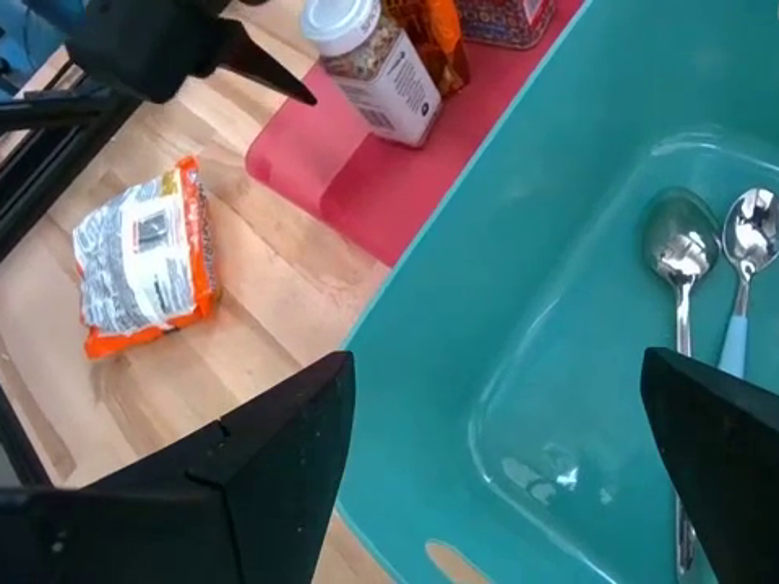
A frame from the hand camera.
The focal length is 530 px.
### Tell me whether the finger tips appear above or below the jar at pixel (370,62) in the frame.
below

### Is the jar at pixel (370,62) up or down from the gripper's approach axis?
up

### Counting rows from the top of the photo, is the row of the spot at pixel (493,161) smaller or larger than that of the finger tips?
smaller

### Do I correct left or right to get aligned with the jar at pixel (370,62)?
left

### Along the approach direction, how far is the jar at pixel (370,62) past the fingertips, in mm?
237

